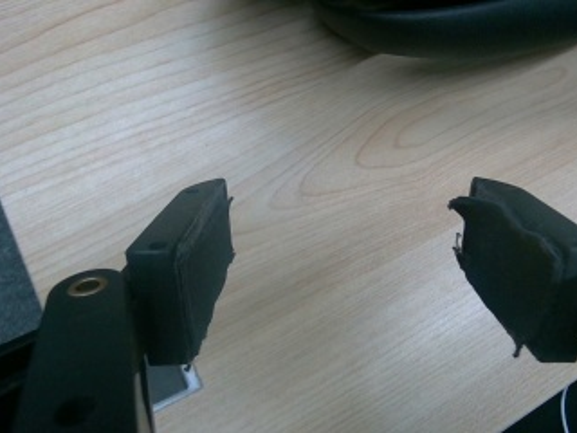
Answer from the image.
Which is nearer in depth, the point at [139, 206] or the shoe at [482, 20]?
the shoe at [482, 20]
So which is further, the point at [410, 336] or the point at [558, 345]?
the point at [410, 336]
Checking: how far is the point at [73, 314] from my camera right now in centimeters?
about 6.9cm
how far away is the point at [49, 177] from the camera in this shot
(in centimeters)
about 18.0cm
Checking: how far is the point at [554, 60] from my camera right now in centimeters?
about 19.5cm
